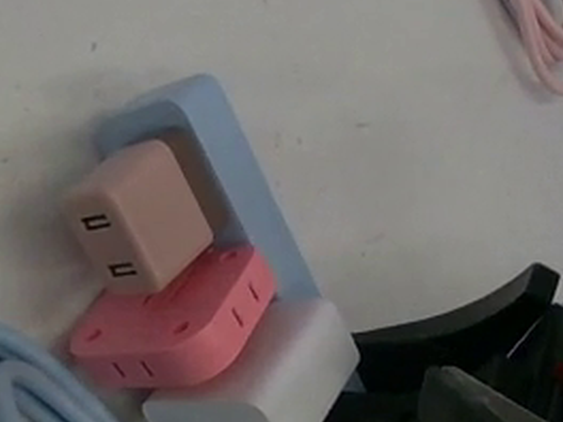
> To fix the centring error on the red adapter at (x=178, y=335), should the camera be rotated left or right?
Left
> Going from the top of the image toward the bottom, which do you get to later: the red adapter or the white charger?
The white charger
> If I flick the red adapter sideways toward whichever left-or-right border of the image is closest, does it go left or right?
Left
